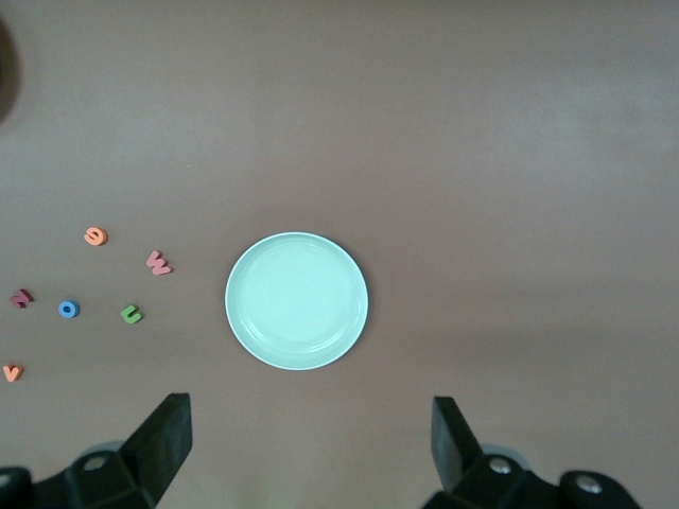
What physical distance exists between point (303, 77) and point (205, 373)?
0.449 m

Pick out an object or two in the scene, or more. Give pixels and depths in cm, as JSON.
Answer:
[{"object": "green plate", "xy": [296, 301], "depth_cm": 59.1}]

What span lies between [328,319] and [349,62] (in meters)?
0.353

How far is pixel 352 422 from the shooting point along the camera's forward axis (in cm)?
62.5

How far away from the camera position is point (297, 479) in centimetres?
64.4

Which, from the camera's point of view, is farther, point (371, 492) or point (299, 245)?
point (371, 492)

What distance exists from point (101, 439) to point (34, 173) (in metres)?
0.414

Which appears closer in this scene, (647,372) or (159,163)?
(159,163)

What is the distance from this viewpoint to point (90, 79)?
54.8cm

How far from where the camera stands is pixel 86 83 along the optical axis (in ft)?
1.802

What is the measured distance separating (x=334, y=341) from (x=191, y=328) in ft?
0.699

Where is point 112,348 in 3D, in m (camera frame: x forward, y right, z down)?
(0.613, -0.344, 0.139)

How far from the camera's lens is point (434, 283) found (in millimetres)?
587

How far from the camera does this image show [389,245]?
579 mm

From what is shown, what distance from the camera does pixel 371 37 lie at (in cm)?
53.4

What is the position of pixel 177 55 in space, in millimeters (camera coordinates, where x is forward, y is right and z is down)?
(541, -219, -267)

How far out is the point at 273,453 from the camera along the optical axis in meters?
0.637

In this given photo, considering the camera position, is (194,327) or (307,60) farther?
(194,327)
